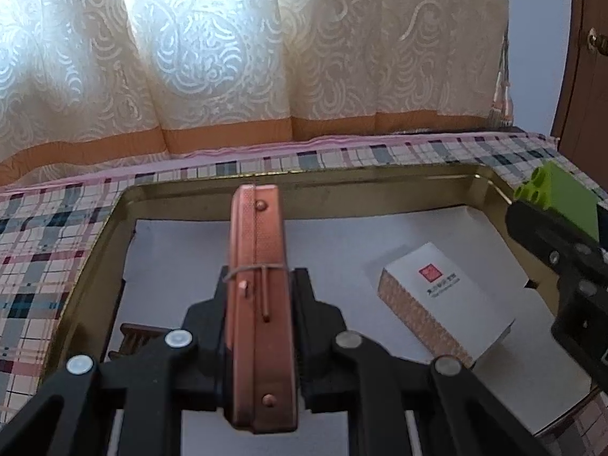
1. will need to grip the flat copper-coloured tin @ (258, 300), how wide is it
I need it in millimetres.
17 millimetres
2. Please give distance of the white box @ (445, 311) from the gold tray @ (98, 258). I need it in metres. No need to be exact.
0.19 metres
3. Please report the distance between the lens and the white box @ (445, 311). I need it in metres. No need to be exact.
0.14 metres
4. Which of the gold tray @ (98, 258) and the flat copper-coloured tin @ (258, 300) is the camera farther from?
the gold tray
